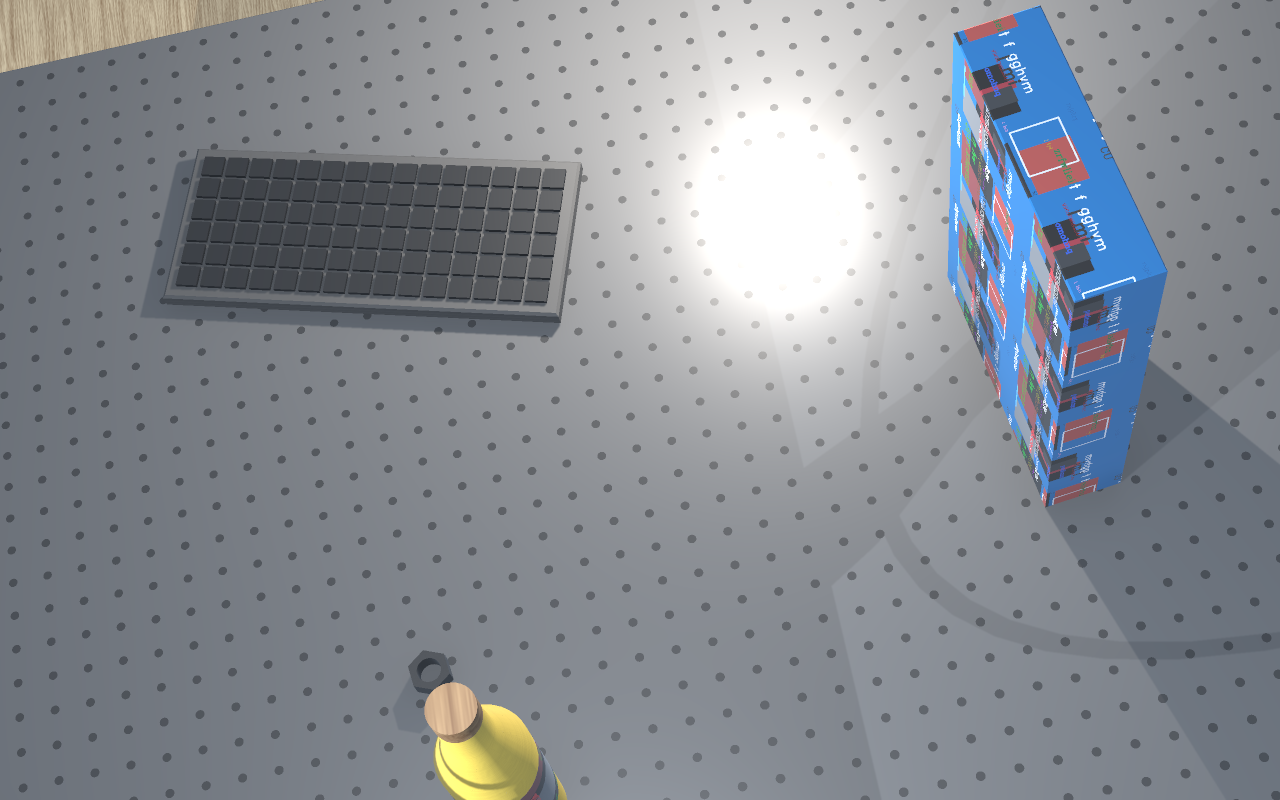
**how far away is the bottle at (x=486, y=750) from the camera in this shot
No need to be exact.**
Looks like 119cm.

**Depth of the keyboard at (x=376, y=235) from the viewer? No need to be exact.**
Looks like 154cm.

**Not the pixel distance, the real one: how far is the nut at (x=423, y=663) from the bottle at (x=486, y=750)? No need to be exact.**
About 22cm, straight-line.

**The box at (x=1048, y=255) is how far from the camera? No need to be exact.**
Roughly 116cm.

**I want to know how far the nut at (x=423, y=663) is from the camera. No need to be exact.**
140cm from the camera.

